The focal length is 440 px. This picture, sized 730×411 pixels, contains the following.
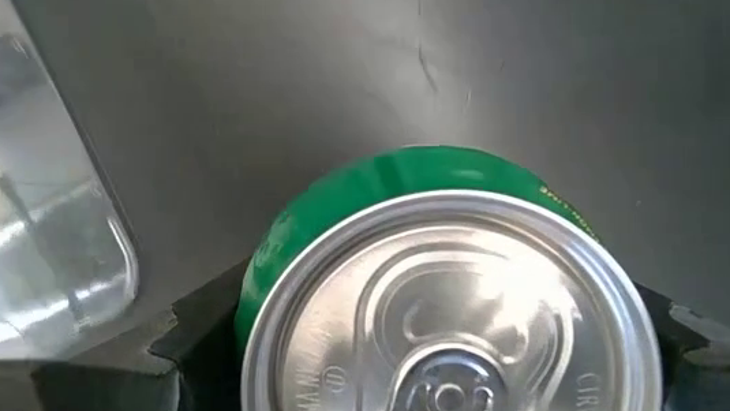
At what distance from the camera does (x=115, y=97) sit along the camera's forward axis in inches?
7.98

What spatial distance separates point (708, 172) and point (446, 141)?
11.7 centimetres

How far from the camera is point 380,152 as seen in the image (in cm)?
20.1

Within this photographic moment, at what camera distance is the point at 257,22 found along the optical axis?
0.201 metres

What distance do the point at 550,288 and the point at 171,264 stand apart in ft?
0.603

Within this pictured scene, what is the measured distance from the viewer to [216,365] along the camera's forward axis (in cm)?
7.4

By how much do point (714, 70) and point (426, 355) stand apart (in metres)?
0.215

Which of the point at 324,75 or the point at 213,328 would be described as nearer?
the point at 213,328

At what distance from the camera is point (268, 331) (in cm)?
6.2

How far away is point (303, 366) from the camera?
0.063 meters

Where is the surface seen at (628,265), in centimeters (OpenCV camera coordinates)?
(11.8, 2.7, 20.0)

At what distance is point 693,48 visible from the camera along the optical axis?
0.197 m

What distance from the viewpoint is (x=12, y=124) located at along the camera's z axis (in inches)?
8.03

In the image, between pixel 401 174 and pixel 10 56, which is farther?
pixel 10 56

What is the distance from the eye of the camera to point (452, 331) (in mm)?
63

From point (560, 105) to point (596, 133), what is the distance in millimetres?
21

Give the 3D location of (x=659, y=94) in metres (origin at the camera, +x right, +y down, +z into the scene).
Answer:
(0.132, -0.050, 0.198)

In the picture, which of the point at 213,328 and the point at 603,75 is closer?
the point at 213,328

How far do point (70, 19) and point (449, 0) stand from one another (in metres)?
0.177

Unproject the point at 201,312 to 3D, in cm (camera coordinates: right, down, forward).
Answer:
(-2.7, 1.8, 7.4)
